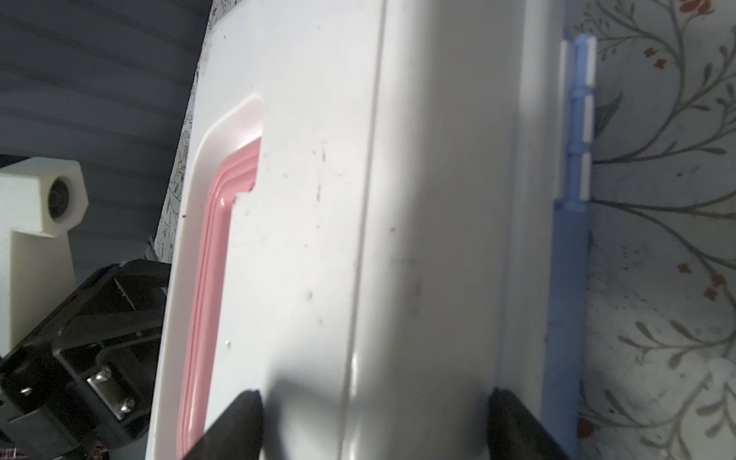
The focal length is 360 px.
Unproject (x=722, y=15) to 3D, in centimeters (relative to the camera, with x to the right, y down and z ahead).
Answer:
(13.5, -7.6, 12.7)

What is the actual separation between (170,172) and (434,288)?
2.324ft

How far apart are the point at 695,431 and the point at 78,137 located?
748 mm

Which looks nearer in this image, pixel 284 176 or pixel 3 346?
pixel 284 176

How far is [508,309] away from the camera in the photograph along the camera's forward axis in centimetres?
9.4

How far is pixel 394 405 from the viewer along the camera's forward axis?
0.074 metres

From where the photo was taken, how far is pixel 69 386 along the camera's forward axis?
0.188 meters

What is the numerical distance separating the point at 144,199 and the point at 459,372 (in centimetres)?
72.1

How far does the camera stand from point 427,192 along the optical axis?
0.076 metres

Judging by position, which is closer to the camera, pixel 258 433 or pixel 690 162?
pixel 258 433

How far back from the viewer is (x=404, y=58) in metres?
0.072

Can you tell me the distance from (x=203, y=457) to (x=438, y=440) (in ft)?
0.155

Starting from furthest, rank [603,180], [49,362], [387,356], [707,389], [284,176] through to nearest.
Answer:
1. [49,362]
2. [603,180]
3. [707,389]
4. [284,176]
5. [387,356]

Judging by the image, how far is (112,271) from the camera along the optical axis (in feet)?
0.754

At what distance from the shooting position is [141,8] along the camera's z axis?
0.550m

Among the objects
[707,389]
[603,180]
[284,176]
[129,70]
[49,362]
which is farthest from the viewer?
[129,70]

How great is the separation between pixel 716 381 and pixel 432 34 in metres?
0.149

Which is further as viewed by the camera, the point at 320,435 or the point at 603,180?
the point at 603,180

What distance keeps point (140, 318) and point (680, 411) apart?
0.796 feet

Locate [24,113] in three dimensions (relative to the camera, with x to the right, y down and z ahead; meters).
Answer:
(-0.493, -0.159, 0.522)

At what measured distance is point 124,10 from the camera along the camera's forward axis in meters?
0.539

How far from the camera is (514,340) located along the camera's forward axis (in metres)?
0.095

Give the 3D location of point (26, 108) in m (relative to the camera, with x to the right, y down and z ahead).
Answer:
(-0.489, -0.165, 0.521)
